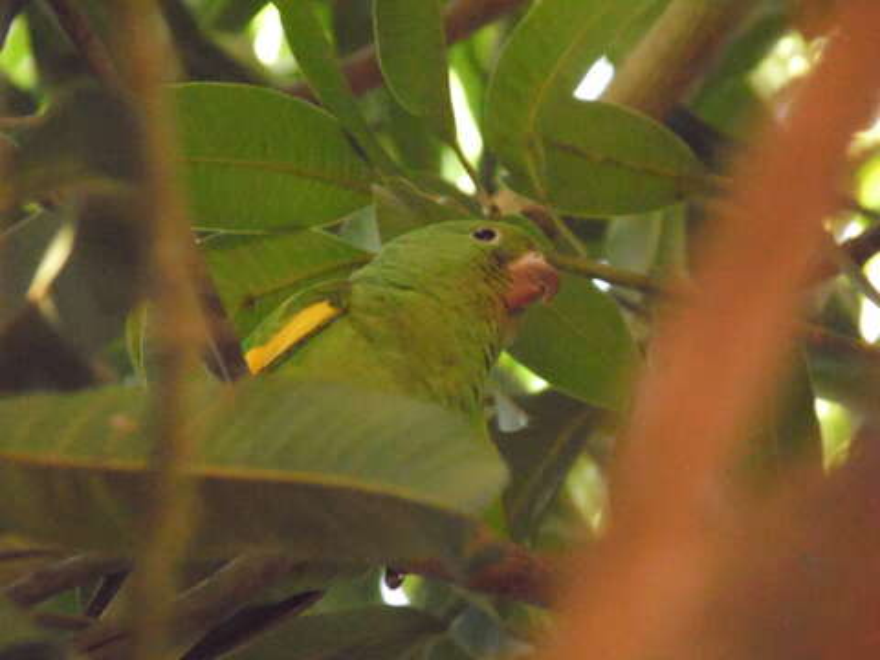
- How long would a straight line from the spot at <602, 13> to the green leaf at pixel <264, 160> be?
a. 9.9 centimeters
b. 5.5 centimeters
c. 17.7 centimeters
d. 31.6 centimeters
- a
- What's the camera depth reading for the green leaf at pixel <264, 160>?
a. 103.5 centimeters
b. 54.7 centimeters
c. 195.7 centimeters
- b
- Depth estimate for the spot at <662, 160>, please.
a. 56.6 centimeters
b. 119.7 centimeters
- a
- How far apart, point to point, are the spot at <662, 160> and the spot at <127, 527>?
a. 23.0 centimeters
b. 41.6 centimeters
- a
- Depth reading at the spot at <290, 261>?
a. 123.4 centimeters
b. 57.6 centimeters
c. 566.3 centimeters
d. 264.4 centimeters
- b
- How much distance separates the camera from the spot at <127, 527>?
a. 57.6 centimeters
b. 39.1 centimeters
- b
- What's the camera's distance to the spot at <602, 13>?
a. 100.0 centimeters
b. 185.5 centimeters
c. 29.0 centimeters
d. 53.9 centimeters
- d
